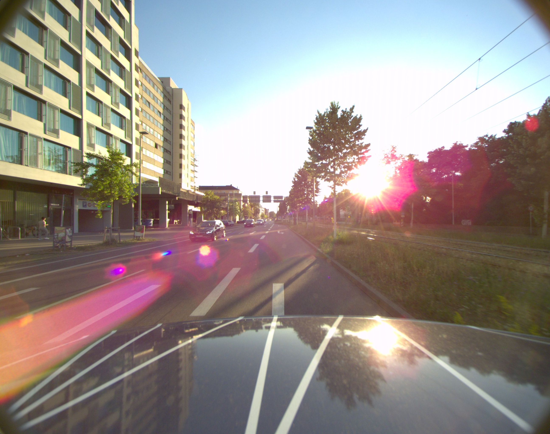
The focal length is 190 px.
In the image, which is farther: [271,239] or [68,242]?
[271,239]

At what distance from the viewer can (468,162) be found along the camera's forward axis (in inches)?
945

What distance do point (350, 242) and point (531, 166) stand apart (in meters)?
9.73

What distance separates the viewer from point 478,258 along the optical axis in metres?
6.96

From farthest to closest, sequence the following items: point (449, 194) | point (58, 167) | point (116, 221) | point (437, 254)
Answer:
point (449, 194)
point (116, 221)
point (58, 167)
point (437, 254)

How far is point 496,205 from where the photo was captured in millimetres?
22591

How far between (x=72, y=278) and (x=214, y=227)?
10.2 meters

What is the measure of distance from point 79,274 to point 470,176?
36593 millimetres

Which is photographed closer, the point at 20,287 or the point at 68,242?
the point at 20,287

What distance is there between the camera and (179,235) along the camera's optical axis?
2081 centimetres

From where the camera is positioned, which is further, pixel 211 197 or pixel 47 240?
pixel 211 197

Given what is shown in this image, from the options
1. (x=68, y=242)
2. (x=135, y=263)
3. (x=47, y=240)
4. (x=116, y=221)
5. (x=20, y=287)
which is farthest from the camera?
(x=116, y=221)

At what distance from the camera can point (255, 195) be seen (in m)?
47.3

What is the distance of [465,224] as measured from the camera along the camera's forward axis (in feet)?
87.6

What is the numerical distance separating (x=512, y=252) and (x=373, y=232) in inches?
437

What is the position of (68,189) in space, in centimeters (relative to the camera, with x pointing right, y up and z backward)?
(-1937, 272, -1801)

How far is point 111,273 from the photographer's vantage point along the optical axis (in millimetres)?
6494

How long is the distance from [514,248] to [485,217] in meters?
21.1

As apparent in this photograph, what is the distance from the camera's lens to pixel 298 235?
16676 millimetres

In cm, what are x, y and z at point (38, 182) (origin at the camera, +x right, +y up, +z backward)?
(-1751, 268, -1422)

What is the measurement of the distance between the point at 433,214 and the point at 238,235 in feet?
107

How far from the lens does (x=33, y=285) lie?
5.40 m

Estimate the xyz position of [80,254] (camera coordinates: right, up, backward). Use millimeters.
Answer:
(-10402, -1871, -10251)
